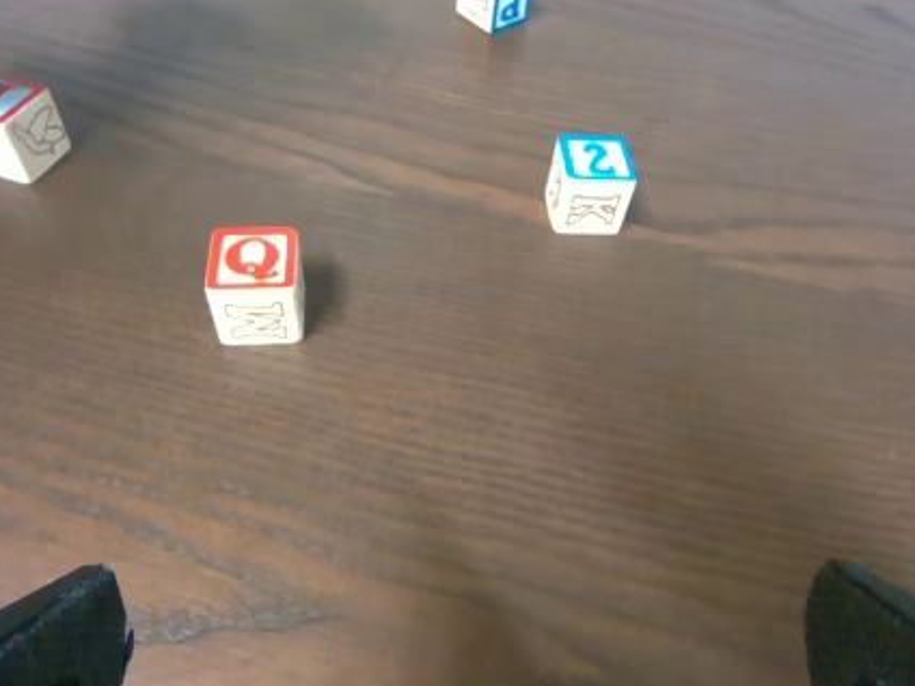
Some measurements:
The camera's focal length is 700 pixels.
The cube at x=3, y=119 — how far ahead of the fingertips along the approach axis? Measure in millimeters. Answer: About 218 millimeters.
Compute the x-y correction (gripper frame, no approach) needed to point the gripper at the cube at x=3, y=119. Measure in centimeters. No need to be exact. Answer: Left by 18 centimeters, up by 4 centimeters.
